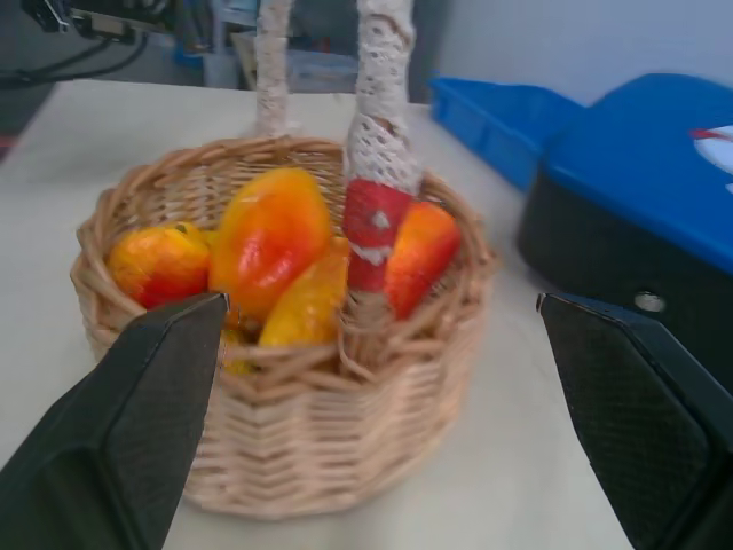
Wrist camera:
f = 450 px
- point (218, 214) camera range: 11 inches
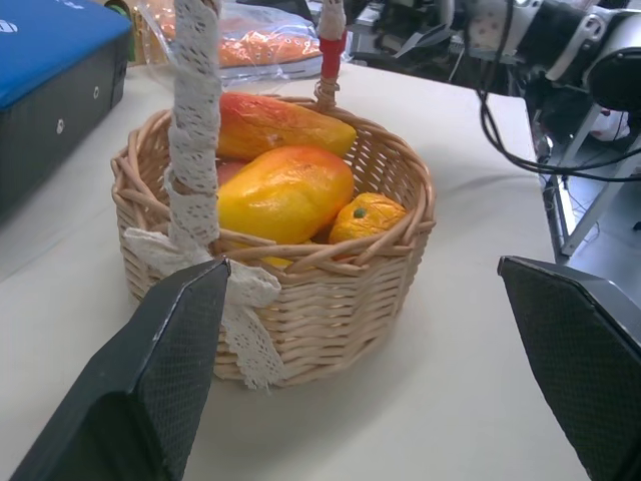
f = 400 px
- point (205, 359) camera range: 3 inches
